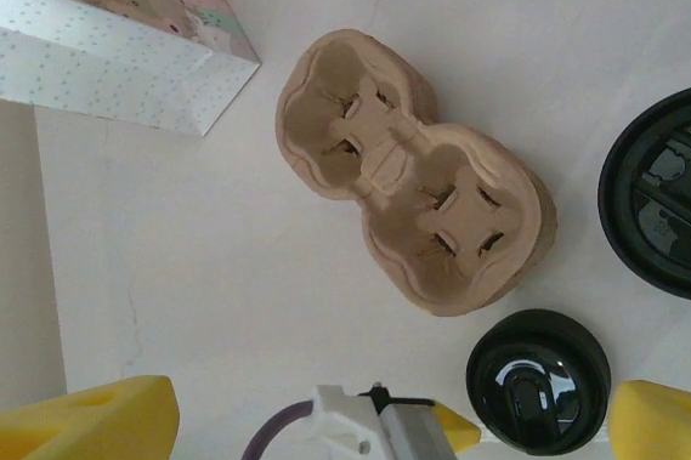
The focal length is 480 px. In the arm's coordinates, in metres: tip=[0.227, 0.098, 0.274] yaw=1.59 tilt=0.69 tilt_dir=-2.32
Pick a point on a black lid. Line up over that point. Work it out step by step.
Black lid: pixel (689, 175)
Spot straight below the gripper: (591, 277)
Gap right in the image ≈ 0.053 m
Gap up in the image ≈ 0.054 m
Image right, in the arm's axes = (cos(yaw), sin(yaw)) = (cos(1.59), sin(1.59)) = (-0.019, 1.000)
Image up, in the arm's axes = (-sin(yaw), cos(yaw)) = (-1.000, -0.019)
Move = gap right × image right + gap up × image up = 0.053 × (-0.019, 1.000) + 0.054 × (-1.000, -0.019) = (-0.055, 0.052) m
New position = tip + move = (0.227, 0.098) + (-0.055, 0.052) = (0.172, 0.150) m
Length of the move = √((-0.055)² + 0.052²) = 0.076 m
Lined up before the move (within 0.02 m)? 0.076 ≥ 0.02, so no
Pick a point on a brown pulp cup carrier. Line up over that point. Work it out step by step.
Brown pulp cup carrier: pixel (457, 216)
Spot straight below the gripper: (591, 277)
Gap right in the image ≈ -0.081 m
Gap up in the image ≈ 0.041 m
Image right, in the arm's axes = (cos(yaw), sin(yaw)) = (cos(1.59), sin(1.59)) = (-0.019, 1.000)
Image up, in the arm's axes = (-sin(yaw), cos(yaw)) = (-1.000, -0.019)
Move = gap right × image right + gap up × image up = -0.081 × (-0.019, 1.000) + 0.041 × (-1.000, -0.019) = (-0.039, -0.082) m
New position = tip + move = (0.227, 0.098) + (-0.039, -0.082) = (0.188, 0.016) m
Length of the move = √((-0.039)² + (-0.082)²) = 0.091 m
Lined up before the move (within 0.02 m)? 0.091 ≥ 0.02, so no
